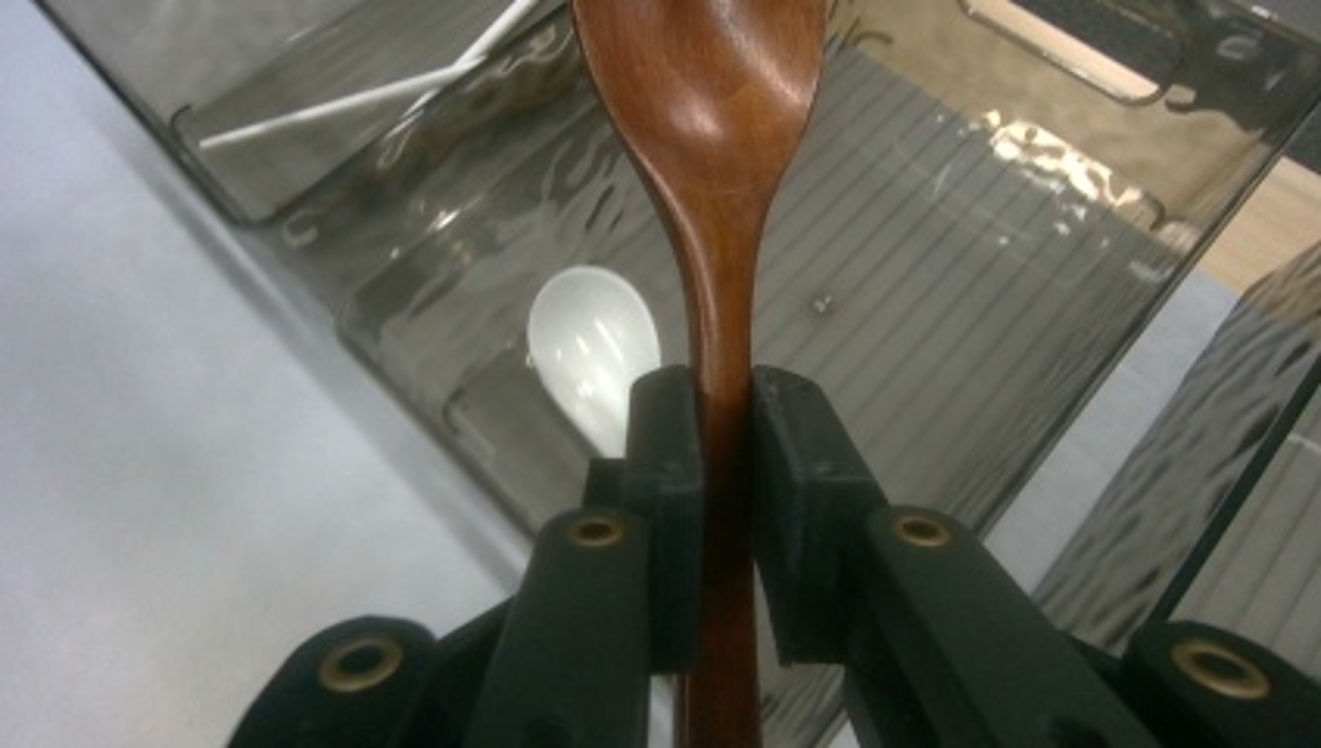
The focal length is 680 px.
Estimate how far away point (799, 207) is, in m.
0.270
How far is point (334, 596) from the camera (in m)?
0.222
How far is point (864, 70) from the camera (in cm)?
29.4
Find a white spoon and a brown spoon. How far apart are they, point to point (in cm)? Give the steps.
White spoon: at (593, 344), depth: about 23.1 cm
Brown spoon: at (702, 67), depth: about 8.2 cm
Offset across the image: about 3.9 cm
Depth offset = 23.1 - 8.2 = 14.9 cm
Distance = sqrt(offset across the image^2 + depth offset^2) = sqrt(3.9^2 + 14.9^2) = 15.4 cm
